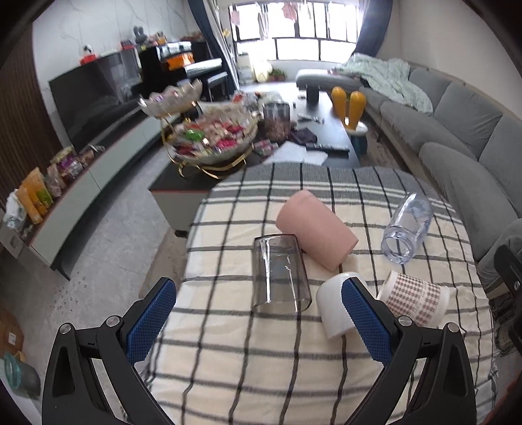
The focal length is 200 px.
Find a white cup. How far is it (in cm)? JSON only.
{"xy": [334, 306], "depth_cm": 18.7}
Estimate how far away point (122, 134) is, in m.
1.252
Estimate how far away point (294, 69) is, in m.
3.349
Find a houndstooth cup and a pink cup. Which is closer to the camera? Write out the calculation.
Houndstooth cup: at (414, 302), depth ~ 16.9 cm
Pink cup: at (315, 229), depth ~ 25.1 cm
Depths: 16.9 < 25.1
Closer: houndstooth cup
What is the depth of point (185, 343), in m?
0.216
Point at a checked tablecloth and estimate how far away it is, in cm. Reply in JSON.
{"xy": [248, 360], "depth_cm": 20.0}
